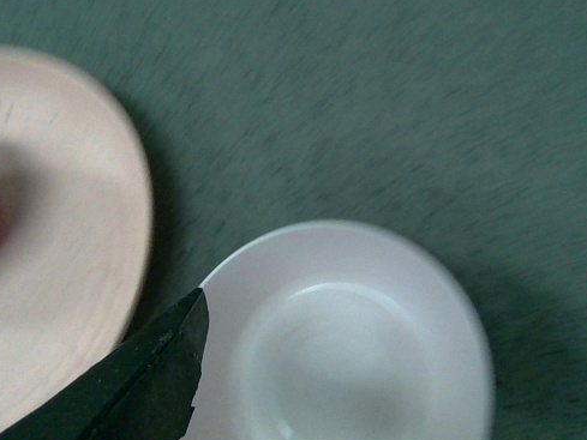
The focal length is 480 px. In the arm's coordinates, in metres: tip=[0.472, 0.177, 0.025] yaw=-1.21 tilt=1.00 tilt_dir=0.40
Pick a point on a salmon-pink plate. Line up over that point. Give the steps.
Salmon-pink plate: pixel (58, 151)
Where the gripper would land: (389, 371)
Error right in the image ≈ -0.172 m
Error up in the image ≈ 0.105 m
Image right, in the arm's axes = (cos(yaw), sin(yaw)) = (cos(-1.21), sin(-1.21)) = (0.353, -0.936)
Image up, in the arm's axes = (-sin(yaw), cos(yaw)) = (0.936, 0.353)
Move = error right × image right + error up × image up = -0.172 × (0.353, -0.936) + 0.105 × (0.936, 0.353) = (0.038, 0.198) m
New position = tip + move = (0.472, 0.177) + (0.038, 0.198) = (0.510, 0.375) m
Distance to move = √(0.038² + 0.198²) = 0.202 m
Lined up to begin with (within 0.02 m)? 0.202 ≥ 0.02, so no
